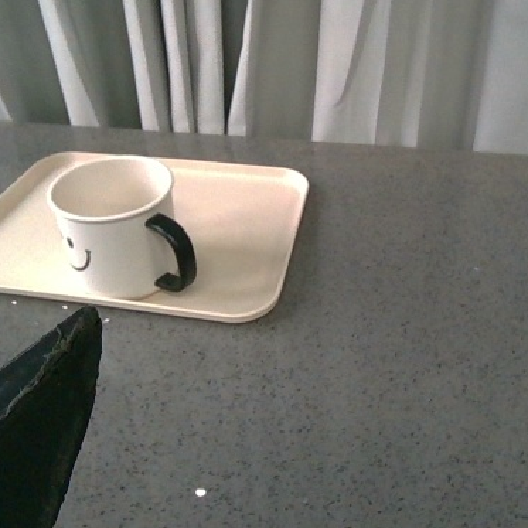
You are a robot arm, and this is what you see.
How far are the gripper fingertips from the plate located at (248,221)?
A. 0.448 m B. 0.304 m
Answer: A.
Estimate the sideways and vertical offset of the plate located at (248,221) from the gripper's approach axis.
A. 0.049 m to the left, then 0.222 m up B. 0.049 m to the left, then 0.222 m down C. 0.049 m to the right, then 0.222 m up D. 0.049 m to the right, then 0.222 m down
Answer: B.
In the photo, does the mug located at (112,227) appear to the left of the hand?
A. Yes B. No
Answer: A.
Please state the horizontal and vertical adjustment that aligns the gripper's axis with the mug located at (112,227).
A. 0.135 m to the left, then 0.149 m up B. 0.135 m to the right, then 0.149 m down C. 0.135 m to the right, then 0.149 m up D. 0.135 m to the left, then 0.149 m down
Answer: D.
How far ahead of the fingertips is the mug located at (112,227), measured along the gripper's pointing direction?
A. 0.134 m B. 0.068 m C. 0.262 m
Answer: C.
